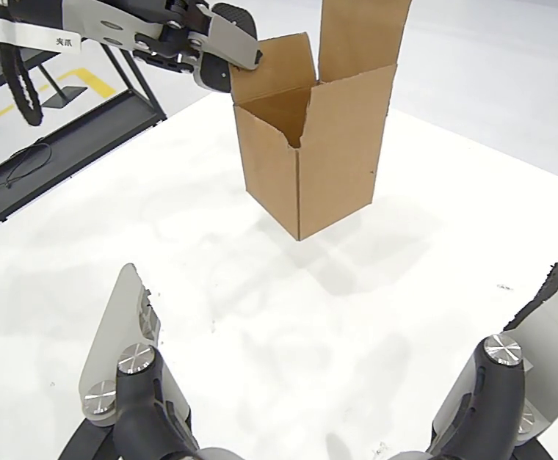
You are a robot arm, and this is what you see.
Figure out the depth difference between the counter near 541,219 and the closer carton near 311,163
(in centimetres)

Compared with the carton near 311,163, the counter near 541,219 is farther from the lens by 4.7cm.

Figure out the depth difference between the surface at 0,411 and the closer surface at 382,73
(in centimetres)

Compared with the surface at 382,73, the surface at 0,411 is farther from the lens by 12.0cm.

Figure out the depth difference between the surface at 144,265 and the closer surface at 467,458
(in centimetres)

Compared with the surface at 467,458, the surface at 144,265 is farther from the lens by 36.3cm.

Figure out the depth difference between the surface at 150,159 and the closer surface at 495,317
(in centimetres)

Compared with the surface at 495,317, the surface at 150,159 is farther from the lens by 30.0cm.

